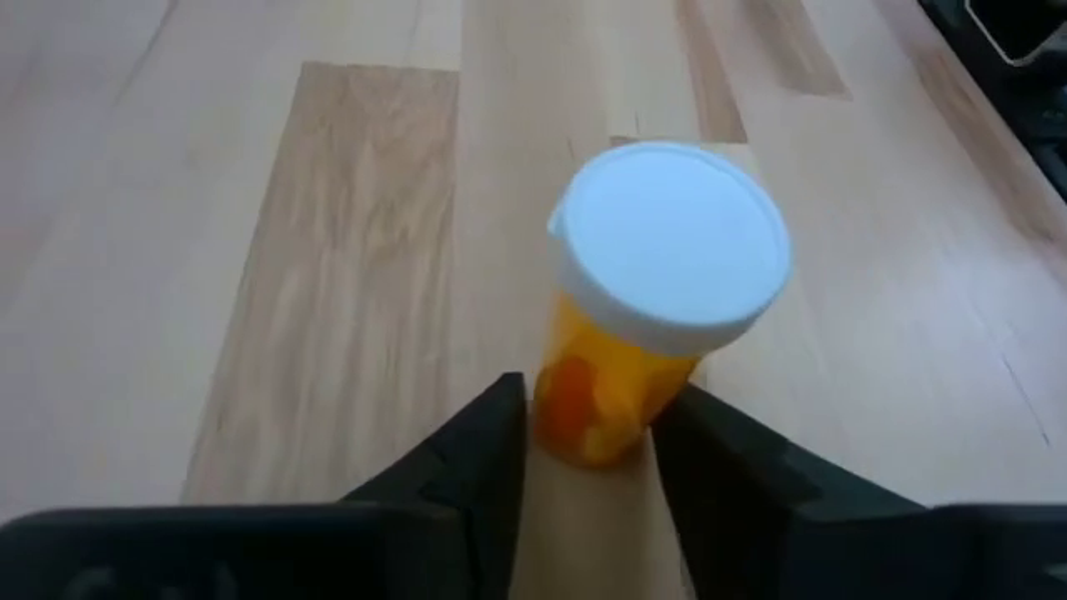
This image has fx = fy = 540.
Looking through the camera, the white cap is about 6 cm away.
